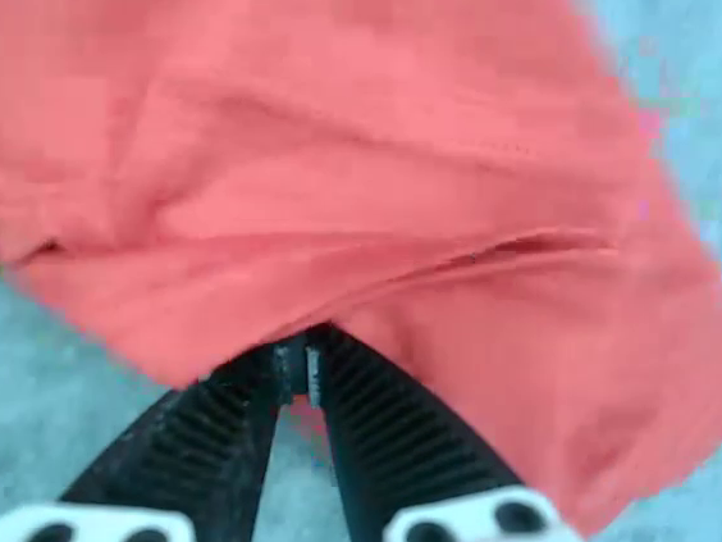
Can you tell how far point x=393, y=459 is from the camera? It's roughly 93 millimetres from the lens.
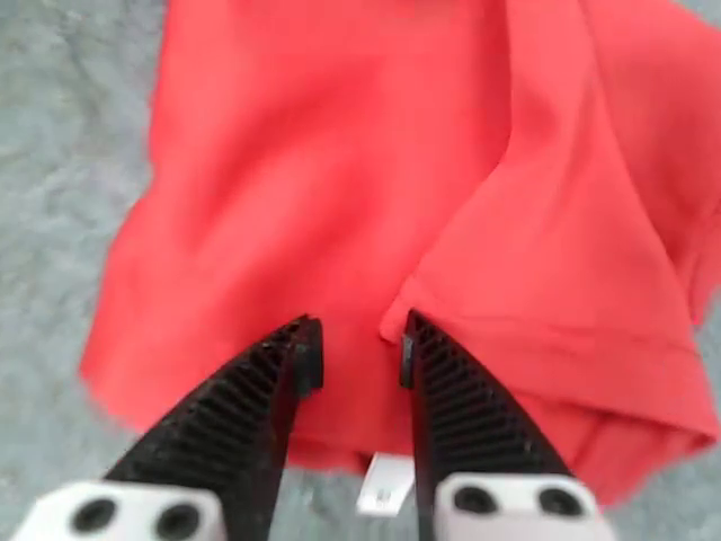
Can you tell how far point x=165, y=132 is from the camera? It's roughly 131 millimetres from the lens.
